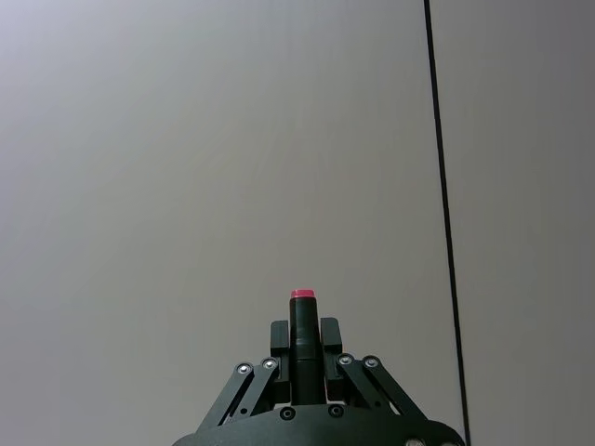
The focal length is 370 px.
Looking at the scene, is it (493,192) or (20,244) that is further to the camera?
(20,244)

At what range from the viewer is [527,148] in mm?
273

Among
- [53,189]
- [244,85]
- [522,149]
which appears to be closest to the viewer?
[522,149]

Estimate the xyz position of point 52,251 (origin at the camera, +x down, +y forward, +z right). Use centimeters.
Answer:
(3.1, 40.3, -27.0)

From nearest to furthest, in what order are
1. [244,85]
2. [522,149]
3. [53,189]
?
[522,149] < [244,85] < [53,189]

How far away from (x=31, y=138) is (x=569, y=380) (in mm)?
561

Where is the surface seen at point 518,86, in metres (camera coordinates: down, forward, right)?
(-0.103, 0.273, 0.168)

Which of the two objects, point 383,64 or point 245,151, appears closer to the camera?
point 383,64

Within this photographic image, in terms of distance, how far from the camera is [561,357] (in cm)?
27.1

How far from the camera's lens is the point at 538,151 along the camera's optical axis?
27.1cm

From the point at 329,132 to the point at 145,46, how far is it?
0.210 m

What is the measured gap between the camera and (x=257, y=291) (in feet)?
1.107

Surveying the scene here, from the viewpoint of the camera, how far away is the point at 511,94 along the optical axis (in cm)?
27.4

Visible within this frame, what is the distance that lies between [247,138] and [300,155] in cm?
5.3

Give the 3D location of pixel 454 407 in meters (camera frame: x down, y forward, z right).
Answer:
(0.149, 0.293, 0.128)

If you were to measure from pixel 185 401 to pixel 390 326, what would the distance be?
0.217m

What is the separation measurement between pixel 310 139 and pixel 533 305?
0.721ft

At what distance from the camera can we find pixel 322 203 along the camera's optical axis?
0.319m

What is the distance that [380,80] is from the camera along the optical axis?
0.302 metres

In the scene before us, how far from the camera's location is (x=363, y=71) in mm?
306

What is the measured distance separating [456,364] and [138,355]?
0.304 metres

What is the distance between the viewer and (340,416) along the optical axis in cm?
11.0

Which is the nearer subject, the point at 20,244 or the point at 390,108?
the point at 390,108
